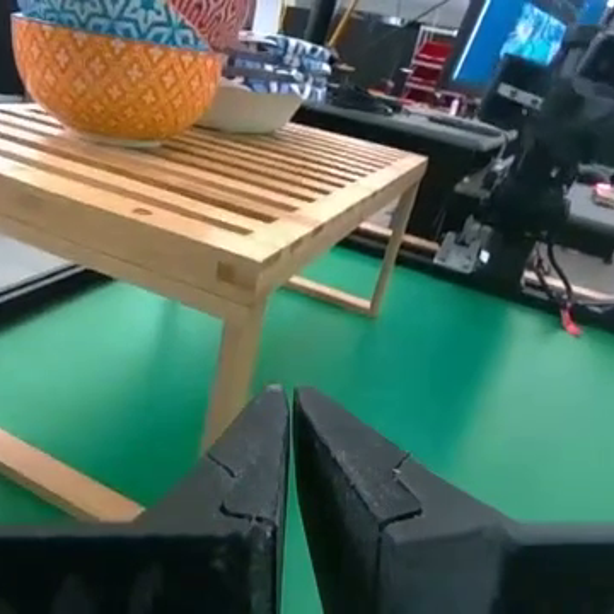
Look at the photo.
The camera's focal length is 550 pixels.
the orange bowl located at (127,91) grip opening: 2.1 in
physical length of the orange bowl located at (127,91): 4.0 in
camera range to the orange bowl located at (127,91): 10.9 in
